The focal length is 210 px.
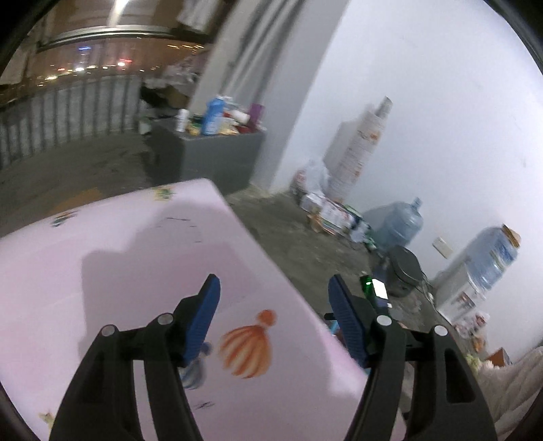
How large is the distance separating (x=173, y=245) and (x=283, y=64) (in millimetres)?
1362

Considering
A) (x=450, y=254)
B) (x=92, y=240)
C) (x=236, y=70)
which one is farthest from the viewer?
(x=450, y=254)

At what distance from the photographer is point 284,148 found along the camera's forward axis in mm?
1287

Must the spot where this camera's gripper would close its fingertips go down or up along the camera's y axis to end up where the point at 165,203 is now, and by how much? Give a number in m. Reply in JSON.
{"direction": "up", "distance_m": 0.080}

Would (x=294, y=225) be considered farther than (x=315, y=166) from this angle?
No

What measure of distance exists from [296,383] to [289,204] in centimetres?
135.8

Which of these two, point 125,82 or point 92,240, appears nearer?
point 92,240

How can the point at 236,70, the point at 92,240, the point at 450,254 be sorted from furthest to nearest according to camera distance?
the point at 450,254 > the point at 236,70 > the point at 92,240

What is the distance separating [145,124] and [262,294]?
218.7 centimetres

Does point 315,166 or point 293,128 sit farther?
point 315,166

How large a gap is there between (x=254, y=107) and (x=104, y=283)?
1.174 metres

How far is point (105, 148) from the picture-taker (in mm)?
1317

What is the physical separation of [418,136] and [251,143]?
1.192 m

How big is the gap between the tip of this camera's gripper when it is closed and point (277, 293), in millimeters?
183

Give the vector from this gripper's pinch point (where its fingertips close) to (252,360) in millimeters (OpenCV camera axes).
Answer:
(-23, 121, 81)

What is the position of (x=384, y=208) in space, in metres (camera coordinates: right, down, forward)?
(0.889, -0.156, 1.498)

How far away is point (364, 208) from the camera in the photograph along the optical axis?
1.612 meters

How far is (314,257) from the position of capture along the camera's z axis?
1.152 meters

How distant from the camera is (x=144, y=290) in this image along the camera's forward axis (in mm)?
225

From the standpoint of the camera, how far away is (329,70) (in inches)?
39.06

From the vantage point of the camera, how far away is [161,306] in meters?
0.220

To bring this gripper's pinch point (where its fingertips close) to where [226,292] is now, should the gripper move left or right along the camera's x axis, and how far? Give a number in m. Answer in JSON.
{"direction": "left", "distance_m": 0.062}

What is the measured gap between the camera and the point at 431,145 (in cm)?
109.2

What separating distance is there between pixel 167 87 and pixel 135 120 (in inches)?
34.31

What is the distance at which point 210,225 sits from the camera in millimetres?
353

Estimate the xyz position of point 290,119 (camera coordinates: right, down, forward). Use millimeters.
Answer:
(113, -680, 1191)

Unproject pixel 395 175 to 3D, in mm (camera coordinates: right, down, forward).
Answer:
(930, -397, 1357)
